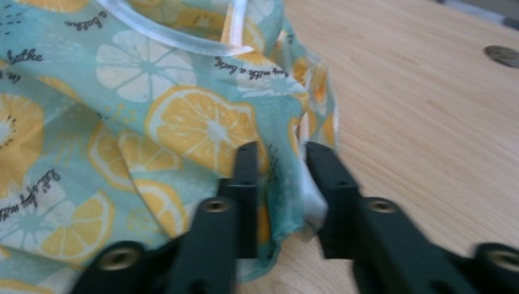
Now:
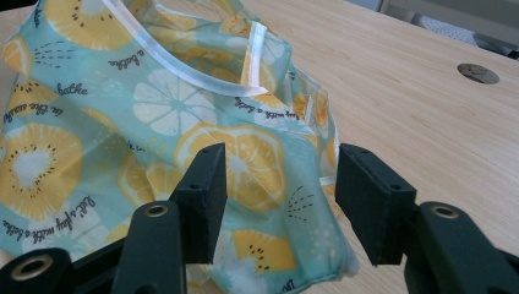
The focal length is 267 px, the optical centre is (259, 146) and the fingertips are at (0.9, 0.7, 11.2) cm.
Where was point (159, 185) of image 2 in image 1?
[132, 156]
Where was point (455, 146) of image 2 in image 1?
[476, 136]
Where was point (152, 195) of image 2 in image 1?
[125, 167]
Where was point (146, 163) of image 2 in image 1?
[117, 132]
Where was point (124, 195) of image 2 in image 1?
[93, 167]
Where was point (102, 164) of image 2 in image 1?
[67, 134]
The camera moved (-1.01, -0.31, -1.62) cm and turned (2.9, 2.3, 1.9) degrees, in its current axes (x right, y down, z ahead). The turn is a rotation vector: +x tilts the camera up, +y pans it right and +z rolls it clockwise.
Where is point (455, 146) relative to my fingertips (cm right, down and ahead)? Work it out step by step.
Same point in image 1: (476, 136)
Lens distortion: small
With the camera's turn undone = (476, 136) rotated by (-2.9, -2.3, -1.9) degrees = (458, 143)
Disparity in x = 458 - 455 = 3 px, too small to triangulate
Depth by eye: about 25.2 cm
Right of the camera: about 18.8 cm
Down from the camera: about 0.0 cm
Offset = (right, down, depth) - fingertips = (18.8, 0.0, 25.2) - (0.9, 0.7, 11.2) = (17.9, -0.7, 14.0) cm
Would the fingertips close on that exact spot? no
